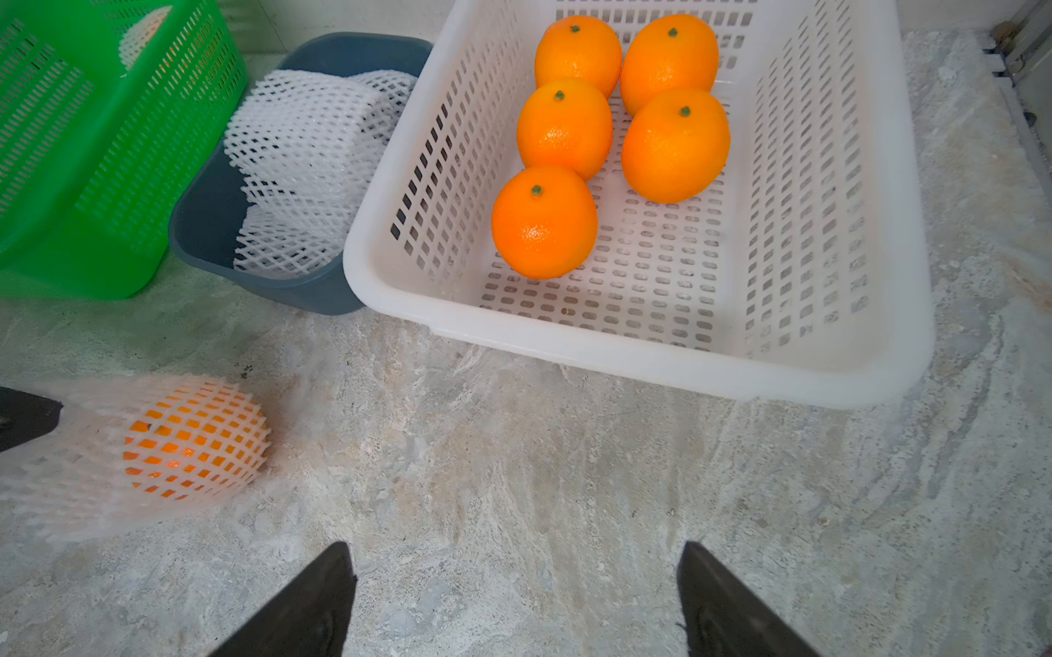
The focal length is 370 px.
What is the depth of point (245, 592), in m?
0.245
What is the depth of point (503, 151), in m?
0.325
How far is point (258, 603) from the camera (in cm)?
24.1
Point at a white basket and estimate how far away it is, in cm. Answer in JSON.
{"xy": [626, 364], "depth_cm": 16.1}
